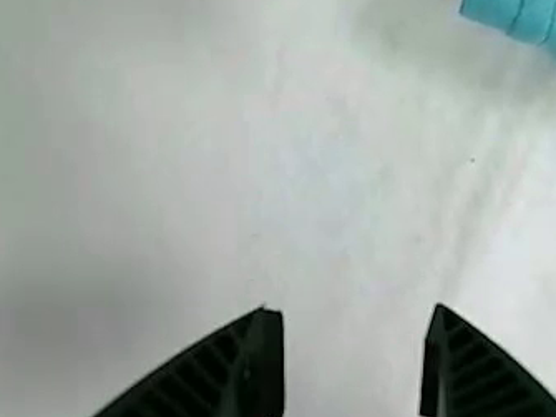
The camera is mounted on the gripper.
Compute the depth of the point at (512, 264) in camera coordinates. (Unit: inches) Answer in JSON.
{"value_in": 7.7}

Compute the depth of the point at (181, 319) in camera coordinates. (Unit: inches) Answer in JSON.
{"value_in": 8.3}

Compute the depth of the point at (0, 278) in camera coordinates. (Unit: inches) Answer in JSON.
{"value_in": 8.5}

